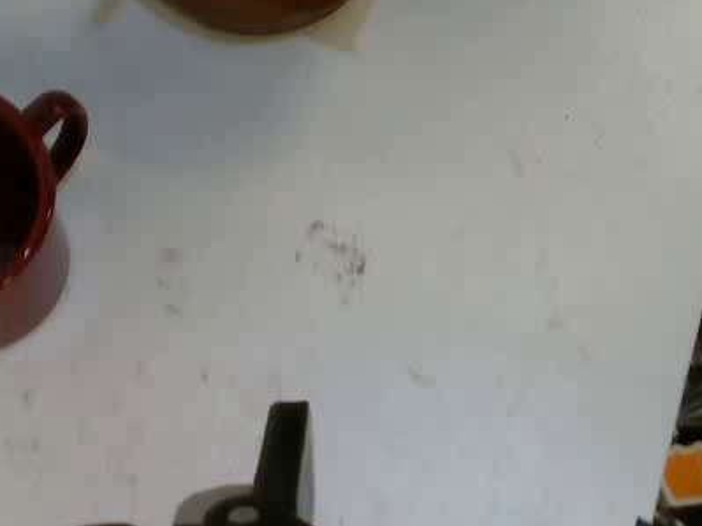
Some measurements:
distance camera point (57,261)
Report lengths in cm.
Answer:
47.0 centimetres
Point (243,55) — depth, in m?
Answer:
0.550 metres
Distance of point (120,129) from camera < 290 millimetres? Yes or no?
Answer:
No
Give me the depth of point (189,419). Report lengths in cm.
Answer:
49.0 centimetres
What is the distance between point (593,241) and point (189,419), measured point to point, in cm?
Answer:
21.8 centimetres
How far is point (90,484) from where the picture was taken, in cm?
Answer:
47.6 centimetres
